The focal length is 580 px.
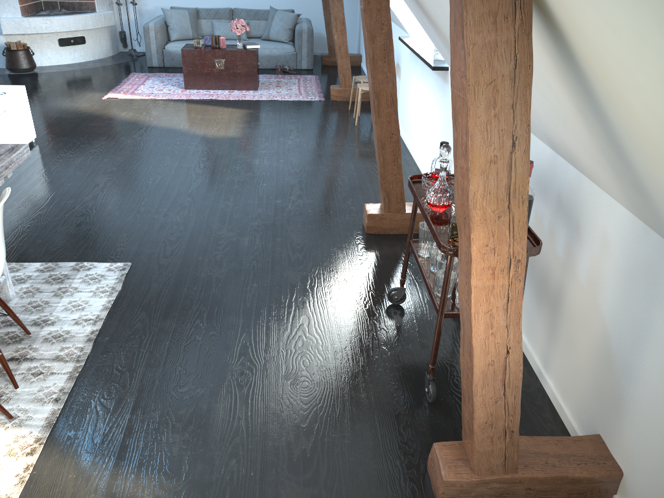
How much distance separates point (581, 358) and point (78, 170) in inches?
159

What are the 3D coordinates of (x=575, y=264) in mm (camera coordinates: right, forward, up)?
(960, 2267, -63)

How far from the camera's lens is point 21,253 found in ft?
11.3

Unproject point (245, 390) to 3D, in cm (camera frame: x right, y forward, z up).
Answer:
(-37, 247, -61)

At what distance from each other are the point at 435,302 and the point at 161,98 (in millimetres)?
5455

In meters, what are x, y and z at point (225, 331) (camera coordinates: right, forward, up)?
(-0.53, 2.83, -0.41)

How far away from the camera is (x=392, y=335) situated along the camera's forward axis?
2843 mm

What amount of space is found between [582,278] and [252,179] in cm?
297

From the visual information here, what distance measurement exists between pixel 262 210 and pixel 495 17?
3.00 meters

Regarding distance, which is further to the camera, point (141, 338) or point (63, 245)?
point (63, 245)

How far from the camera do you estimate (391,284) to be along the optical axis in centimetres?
326

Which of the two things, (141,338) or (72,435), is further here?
(141,338)

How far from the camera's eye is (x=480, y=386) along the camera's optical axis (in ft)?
5.70

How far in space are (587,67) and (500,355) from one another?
0.83 metres

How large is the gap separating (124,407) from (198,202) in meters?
2.09

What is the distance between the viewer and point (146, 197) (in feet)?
13.9

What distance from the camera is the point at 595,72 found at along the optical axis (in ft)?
4.13

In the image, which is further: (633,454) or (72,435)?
(72,435)

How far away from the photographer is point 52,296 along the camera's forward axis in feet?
10.0

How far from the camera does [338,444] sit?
2219mm

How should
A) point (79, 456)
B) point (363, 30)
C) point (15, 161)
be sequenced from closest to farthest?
point (79, 456), point (15, 161), point (363, 30)

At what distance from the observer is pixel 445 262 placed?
8.29 feet

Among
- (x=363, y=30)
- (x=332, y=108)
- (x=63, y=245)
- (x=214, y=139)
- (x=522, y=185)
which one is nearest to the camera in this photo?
(x=522, y=185)
